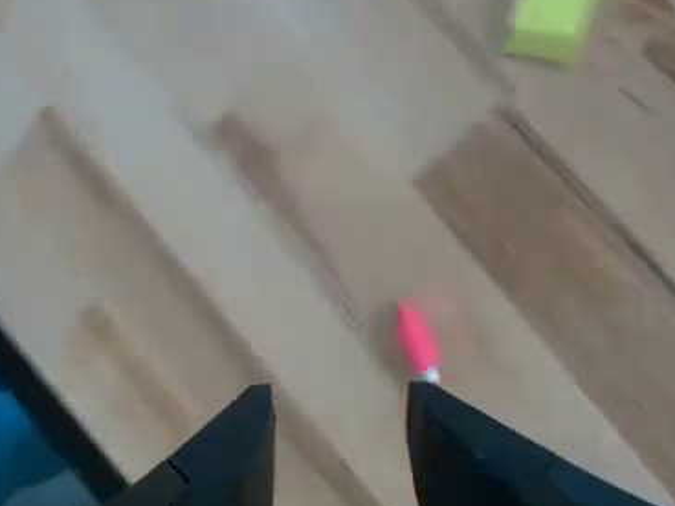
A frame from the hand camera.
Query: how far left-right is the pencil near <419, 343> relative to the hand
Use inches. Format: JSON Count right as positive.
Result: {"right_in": 1.3}
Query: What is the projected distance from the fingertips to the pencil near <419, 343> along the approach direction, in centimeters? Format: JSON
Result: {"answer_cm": 9.7}
